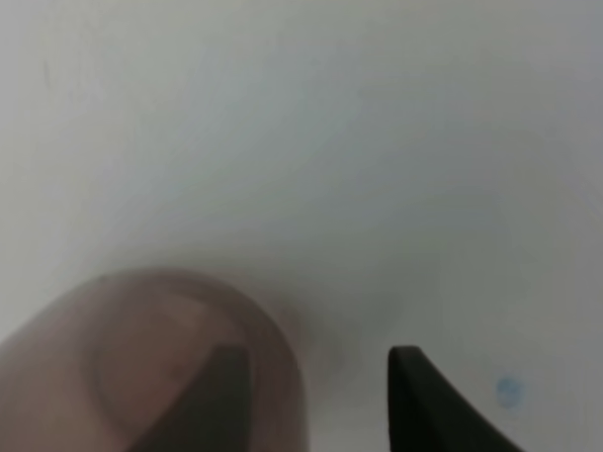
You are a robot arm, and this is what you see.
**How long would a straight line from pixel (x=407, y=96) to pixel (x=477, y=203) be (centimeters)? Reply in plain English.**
Close to 2.8cm.

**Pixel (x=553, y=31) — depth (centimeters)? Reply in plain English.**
Roughly 12.4cm.

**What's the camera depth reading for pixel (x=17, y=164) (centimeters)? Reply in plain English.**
Its depth is about 13.2cm.

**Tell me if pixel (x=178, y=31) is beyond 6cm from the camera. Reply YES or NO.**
YES

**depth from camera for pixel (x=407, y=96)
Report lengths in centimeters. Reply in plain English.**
Maybe 12.8cm.

